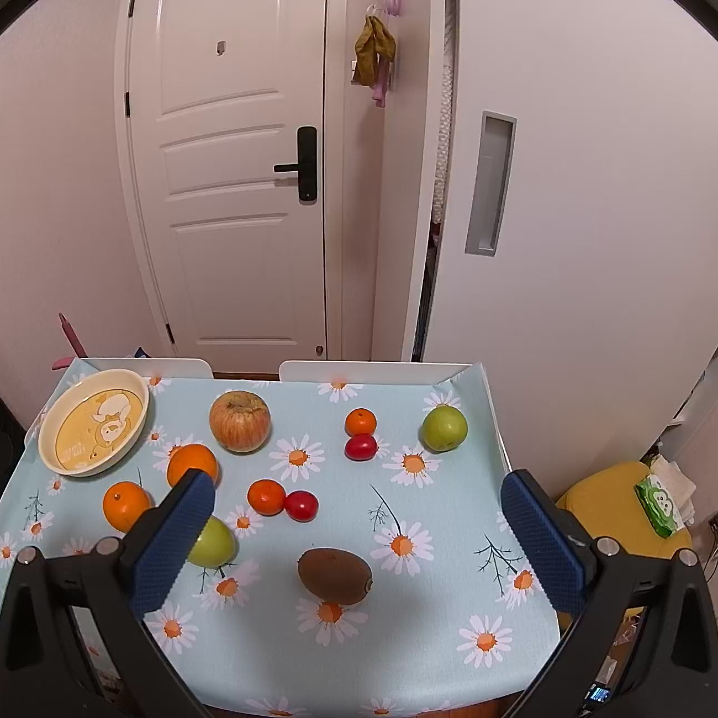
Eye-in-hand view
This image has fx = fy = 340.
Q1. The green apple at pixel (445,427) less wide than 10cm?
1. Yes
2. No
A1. 1

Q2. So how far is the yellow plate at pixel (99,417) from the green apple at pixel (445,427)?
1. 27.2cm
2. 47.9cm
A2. 2

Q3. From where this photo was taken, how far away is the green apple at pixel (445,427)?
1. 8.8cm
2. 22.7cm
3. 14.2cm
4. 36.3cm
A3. 4

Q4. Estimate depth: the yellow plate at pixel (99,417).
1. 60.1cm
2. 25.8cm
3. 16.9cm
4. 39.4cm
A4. 4

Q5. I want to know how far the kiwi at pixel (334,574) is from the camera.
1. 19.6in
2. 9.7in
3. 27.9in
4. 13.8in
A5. 2

